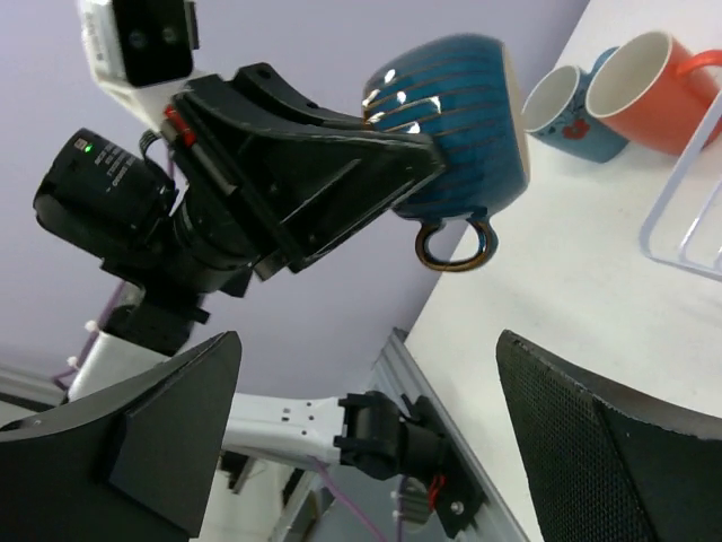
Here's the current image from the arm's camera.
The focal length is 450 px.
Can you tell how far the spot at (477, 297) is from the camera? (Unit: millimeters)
648
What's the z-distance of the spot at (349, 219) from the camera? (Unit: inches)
7.9
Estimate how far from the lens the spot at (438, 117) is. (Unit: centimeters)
17.4
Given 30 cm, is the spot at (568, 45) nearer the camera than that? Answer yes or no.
No
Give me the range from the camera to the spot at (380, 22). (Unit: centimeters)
65.3
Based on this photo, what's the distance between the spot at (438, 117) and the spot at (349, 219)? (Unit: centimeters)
5.8
